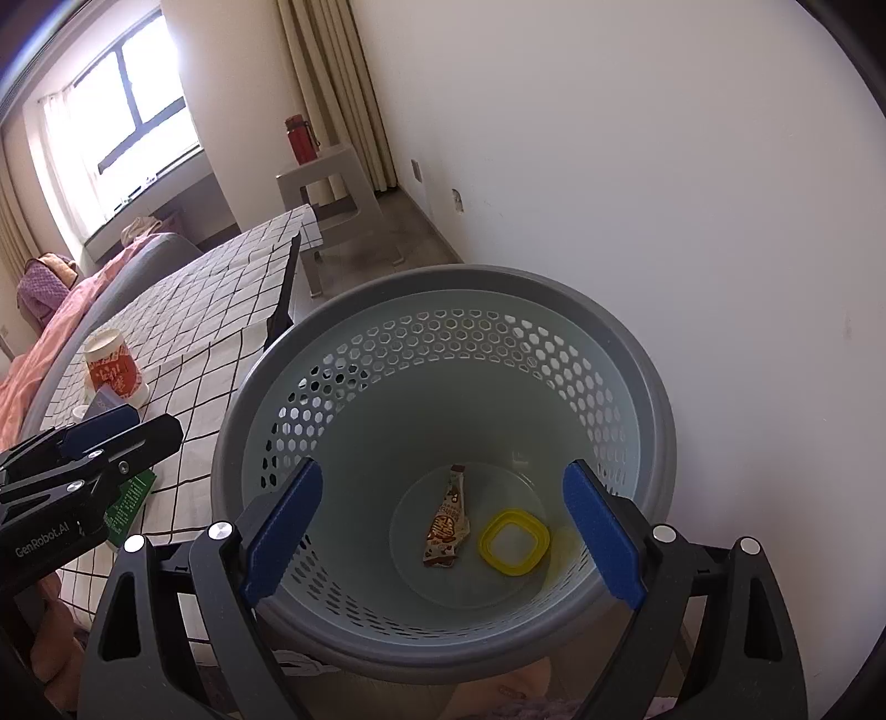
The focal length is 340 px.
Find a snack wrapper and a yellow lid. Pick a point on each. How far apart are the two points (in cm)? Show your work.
Snack wrapper: at (446, 521), depth ≈ 36.0 cm
Yellow lid: at (514, 542), depth ≈ 33.3 cm
Difference in the image plane ≈ 7.7 cm
Depth difference = 36.0 - 33.3 = 2.7 cm
Straight-line distance = √(difference in the image plane² + depth difference²) = √(7.7² + 2.7²) = 8.2 cm
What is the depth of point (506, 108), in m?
0.393
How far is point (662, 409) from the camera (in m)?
0.142
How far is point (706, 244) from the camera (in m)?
0.199
